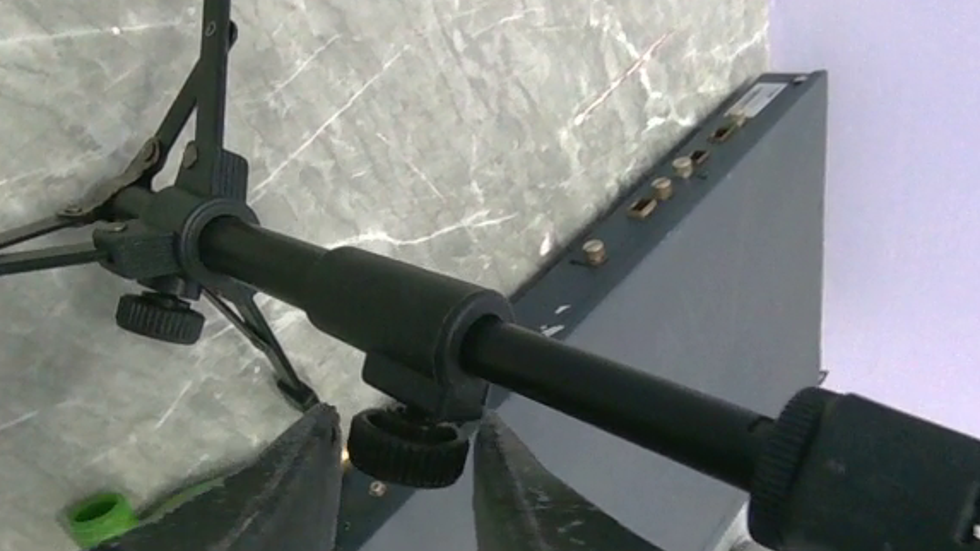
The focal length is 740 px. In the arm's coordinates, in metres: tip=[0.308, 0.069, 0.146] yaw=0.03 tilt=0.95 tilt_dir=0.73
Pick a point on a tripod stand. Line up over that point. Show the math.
Tripod stand: pixel (399, 305)
Spot straight below the gripper: (187, 325)
Offset right in the picture ~ -0.007 m, after correcting for the viewing angle (in raw pixels, the point is right of the landing spot)
Offset up in the picture ~ 0.027 m
Picture right, in the arm's axes = (cos(yaw), sin(yaw)) = (cos(0.03), sin(0.03)) = (1.000, 0.030)
Picture up, in the arm's axes = (-sin(yaw), cos(yaw)) = (-0.030, 1.000)
Move = offset right * picture right + offset up * picture up = -0.007 * (1.000, 0.030) + 0.027 * (-0.030, 1.000) = (-0.008, 0.027) m
Target = tip + move = (0.308, 0.069) + (-0.008, 0.027) = (0.300, 0.096) m
Length of the move = sqrt((-0.008)**2 + 0.027**2) = 0.028 m
Lined up before moving (within 0.02 m)? 0.028 >= 0.02, so no
